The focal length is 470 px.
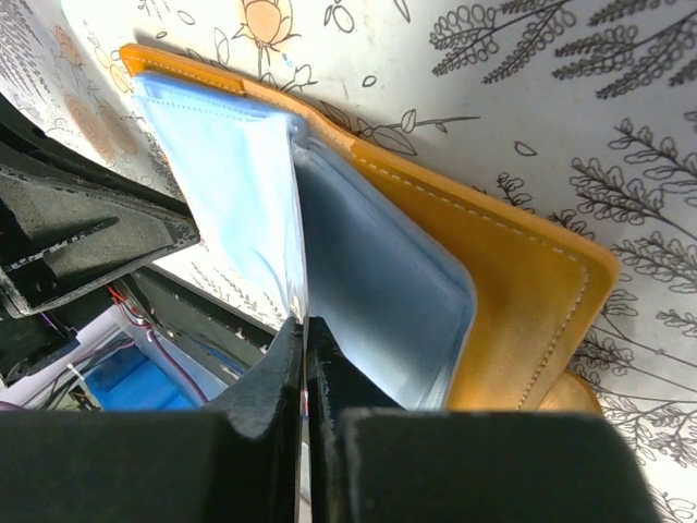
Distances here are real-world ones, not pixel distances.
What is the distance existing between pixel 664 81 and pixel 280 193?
9.7 cm

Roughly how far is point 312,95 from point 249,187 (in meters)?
0.047

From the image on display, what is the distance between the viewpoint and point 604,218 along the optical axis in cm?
8.9

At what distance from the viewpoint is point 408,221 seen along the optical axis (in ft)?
0.380

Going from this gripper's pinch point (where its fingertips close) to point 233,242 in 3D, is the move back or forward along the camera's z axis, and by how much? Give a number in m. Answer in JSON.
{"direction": "forward", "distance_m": 0.037}

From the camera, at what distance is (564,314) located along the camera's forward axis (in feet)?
0.335

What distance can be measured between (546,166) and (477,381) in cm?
6.5

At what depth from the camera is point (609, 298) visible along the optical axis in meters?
0.099

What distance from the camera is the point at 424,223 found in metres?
0.115

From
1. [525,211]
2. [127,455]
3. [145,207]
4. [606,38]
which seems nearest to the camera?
[127,455]

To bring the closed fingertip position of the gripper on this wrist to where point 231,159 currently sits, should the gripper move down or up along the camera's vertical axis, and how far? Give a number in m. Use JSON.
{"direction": "up", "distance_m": 0.053}

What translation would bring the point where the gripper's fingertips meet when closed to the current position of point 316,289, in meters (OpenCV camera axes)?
(0.003, -0.011, 0.004)

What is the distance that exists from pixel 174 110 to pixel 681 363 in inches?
5.91

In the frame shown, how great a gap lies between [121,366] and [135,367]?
0.102 feet

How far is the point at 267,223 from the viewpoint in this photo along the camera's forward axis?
0.160m

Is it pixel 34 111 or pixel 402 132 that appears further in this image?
pixel 34 111

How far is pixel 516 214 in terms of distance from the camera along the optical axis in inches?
3.90

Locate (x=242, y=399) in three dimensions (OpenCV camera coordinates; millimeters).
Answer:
(-19, 25, 82)

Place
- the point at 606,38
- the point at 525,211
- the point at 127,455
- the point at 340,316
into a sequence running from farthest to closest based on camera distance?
the point at 340,316 > the point at 525,211 > the point at 606,38 > the point at 127,455

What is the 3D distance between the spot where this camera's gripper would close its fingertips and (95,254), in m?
0.117

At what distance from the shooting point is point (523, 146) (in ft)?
0.297

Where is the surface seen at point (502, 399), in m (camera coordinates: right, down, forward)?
(0.041, 0.037, 0.129)

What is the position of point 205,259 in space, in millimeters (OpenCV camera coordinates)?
(-80, -1, 256)

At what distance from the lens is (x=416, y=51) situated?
0.092 metres

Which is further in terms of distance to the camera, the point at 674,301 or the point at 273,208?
the point at 273,208
